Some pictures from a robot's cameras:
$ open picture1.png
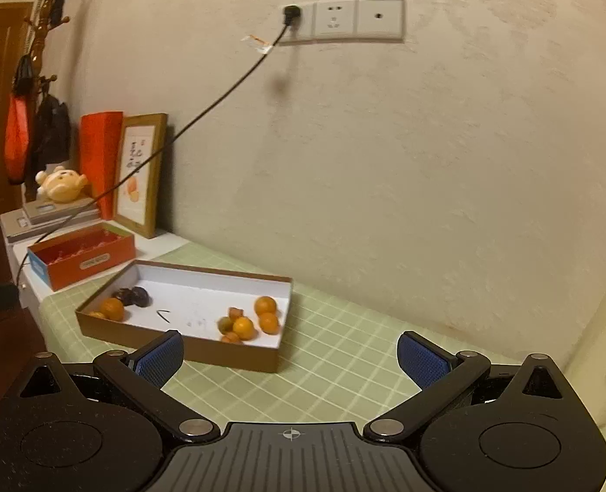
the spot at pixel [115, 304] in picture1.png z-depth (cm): 45.4
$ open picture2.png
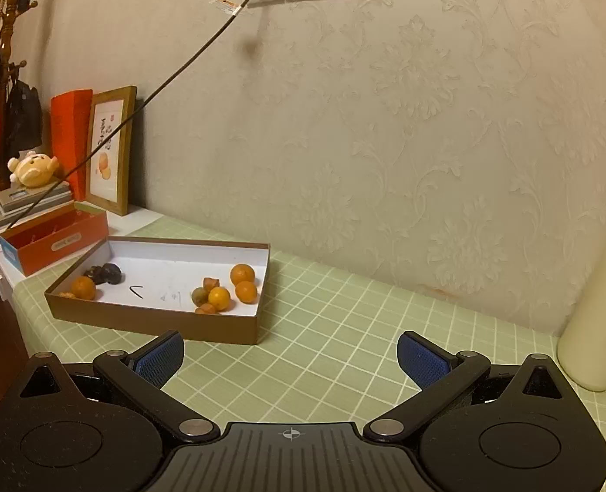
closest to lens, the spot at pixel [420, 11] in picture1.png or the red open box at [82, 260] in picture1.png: spot at pixel [420, 11] in picture1.png
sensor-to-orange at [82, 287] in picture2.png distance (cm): 40.5
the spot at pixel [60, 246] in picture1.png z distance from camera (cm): 64.1
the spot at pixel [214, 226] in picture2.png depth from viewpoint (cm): 72.1
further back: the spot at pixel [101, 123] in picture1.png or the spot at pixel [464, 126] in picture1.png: spot at pixel [101, 123] in picture1.png
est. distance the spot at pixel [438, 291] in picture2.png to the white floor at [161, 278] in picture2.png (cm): 46.8
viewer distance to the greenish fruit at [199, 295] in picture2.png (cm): 43.5
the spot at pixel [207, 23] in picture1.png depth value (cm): 63.7
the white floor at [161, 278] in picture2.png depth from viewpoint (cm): 50.2
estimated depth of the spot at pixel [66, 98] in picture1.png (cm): 120.1
